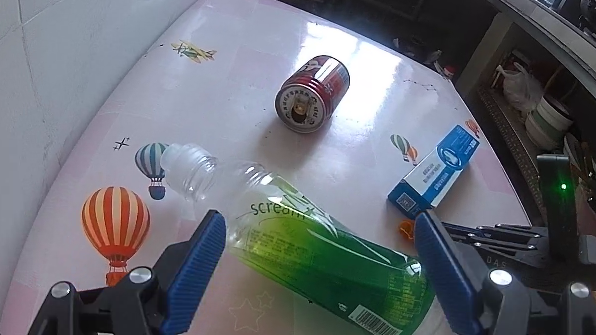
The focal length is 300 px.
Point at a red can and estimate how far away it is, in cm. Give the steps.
Location: (312, 94)
Opposite edges: (294, 74), (332, 112)
Size in pixels = √((332 - 294)² + (112 - 74)²) = 54 px
Physical size ≈ 5.8 cm
Distance = focal length × physical size / size in pixels = 300 × 5.8 / 54 = 32.2 cm
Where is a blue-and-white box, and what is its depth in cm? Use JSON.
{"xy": [424, 187], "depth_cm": 29.4}
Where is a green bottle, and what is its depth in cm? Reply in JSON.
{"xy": [374, 287], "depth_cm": 16.9}
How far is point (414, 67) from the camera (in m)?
0.618
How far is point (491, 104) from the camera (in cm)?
103.6
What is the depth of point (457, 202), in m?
0.348
